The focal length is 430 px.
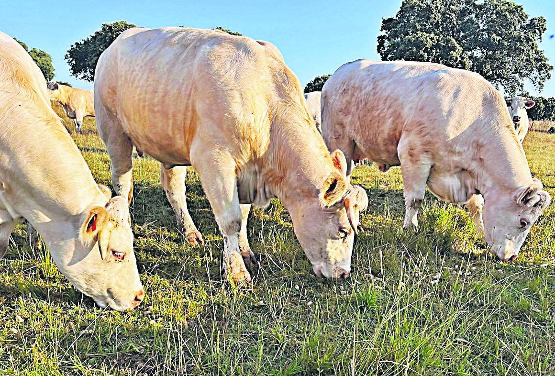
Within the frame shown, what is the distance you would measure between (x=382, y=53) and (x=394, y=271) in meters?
31.2

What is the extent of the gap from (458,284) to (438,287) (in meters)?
0.19

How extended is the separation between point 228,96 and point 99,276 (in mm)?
1913

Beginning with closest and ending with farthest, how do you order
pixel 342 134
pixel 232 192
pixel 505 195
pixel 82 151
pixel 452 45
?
pixel 232 192, pixel 505 195, pixel 342 134, pixel 82 151, pixel 452 45

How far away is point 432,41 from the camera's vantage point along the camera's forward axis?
29234mm

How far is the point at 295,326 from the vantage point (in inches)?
136

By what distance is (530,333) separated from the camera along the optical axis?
346 centimetres

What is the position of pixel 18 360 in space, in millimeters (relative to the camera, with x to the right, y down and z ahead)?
(-1740, 1159, 2883)

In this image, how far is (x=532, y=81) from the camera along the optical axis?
103ft

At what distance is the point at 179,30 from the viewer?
194 inches

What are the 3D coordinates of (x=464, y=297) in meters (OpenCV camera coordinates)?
(1.75, 1.03, 4.01)

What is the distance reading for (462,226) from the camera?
6203 mm

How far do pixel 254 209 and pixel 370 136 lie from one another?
2.09 metres

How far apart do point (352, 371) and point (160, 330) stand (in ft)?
5.02

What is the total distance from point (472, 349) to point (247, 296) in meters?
1.88

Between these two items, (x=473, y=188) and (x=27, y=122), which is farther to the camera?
(x=473, y=188)

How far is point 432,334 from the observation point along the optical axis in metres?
3.04

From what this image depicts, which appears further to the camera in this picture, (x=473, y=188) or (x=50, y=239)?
(x=473, y=188)

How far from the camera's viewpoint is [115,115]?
530cm

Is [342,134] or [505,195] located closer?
[505,195]

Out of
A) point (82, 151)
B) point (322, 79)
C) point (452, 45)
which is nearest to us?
point (82, 151)

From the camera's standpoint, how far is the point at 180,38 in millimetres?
4688

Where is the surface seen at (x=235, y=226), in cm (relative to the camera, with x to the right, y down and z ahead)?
(-41, 38, 418)
